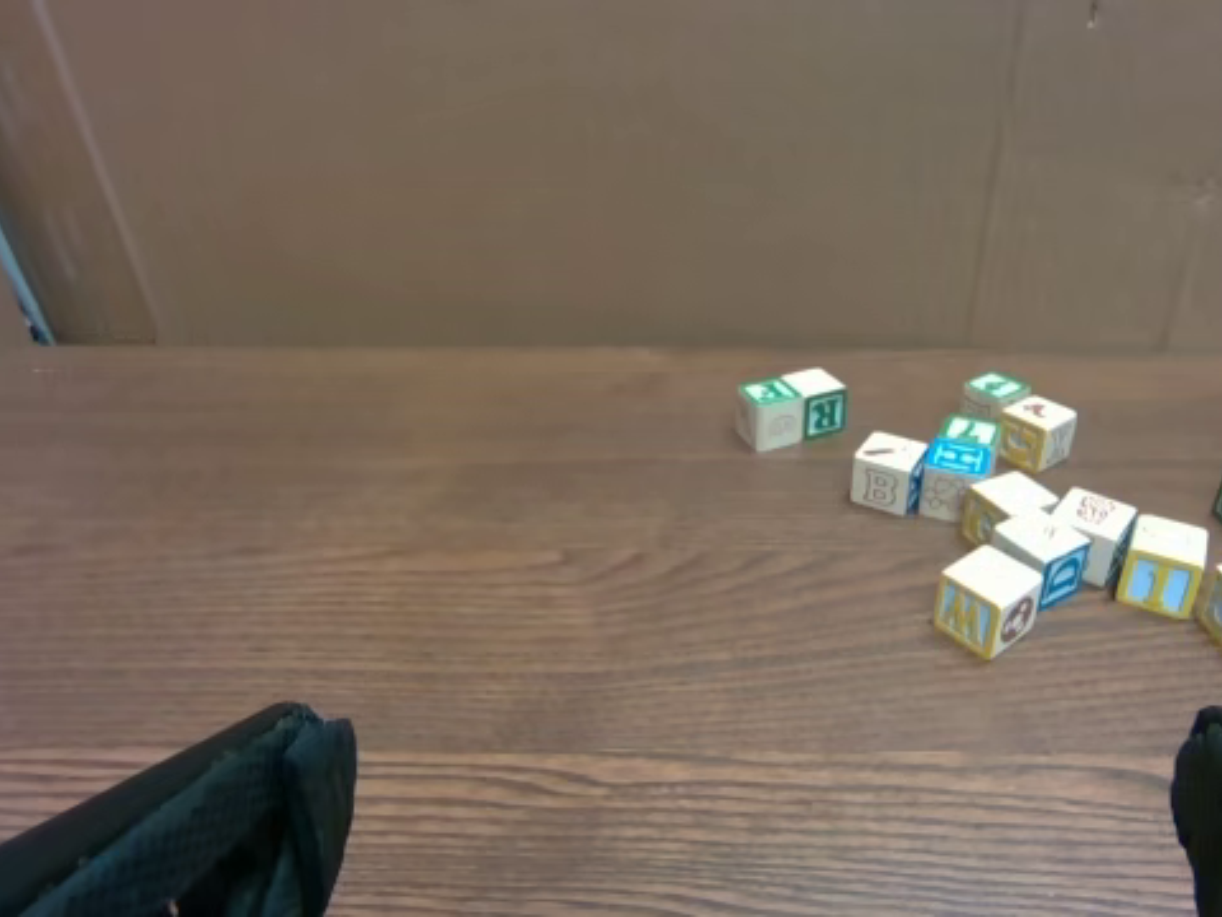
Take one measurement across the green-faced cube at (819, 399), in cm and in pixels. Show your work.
Physical span ≈ 3.8 cm
Edges: (809, 371), (831, 431)
Span in pixels = √((831 − 809)² + (431 − 371)²) = 64 px
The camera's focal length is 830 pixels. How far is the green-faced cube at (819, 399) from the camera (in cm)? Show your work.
Distance from the camera = focal length × physical span / span in pixels = 830 × 3.8 / 64 = 49.3 cm
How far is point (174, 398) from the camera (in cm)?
55.0
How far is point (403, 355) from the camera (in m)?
0.612
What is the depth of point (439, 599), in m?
0.372
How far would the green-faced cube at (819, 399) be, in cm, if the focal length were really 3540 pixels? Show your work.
Distance from the camera = focal length × physical span / span in pixels = 3540 × 3.8 / 64 = 210.2 cm
